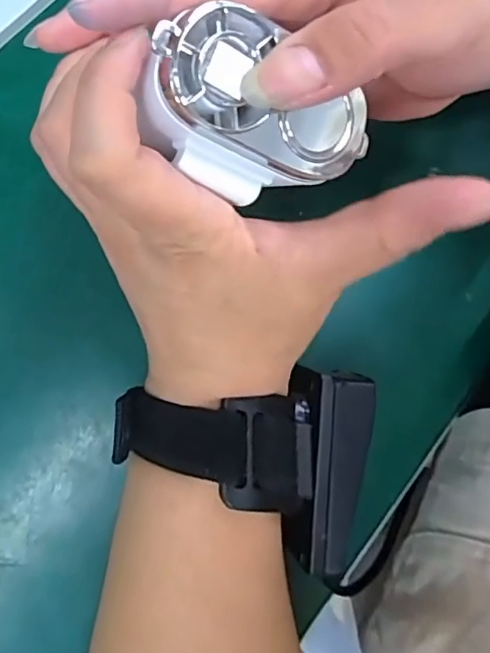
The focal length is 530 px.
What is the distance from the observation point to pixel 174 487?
19.6 centimetres

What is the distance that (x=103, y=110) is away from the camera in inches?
4.78

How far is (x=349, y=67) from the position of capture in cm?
13.1

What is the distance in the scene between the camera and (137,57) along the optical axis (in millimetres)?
124

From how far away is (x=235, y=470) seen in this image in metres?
0.192

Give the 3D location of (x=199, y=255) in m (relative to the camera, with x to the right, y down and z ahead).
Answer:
(-0.014, -0.023, 0.157)

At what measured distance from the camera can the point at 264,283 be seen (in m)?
0.166

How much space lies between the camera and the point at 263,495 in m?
0.194

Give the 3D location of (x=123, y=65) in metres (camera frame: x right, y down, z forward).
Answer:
(-0.031, -0.068, 0.122)

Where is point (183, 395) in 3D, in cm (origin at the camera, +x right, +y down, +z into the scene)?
(-2.4, 2.0, 19.6)

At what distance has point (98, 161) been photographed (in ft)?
0.406

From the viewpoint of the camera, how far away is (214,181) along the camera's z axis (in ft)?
0.502
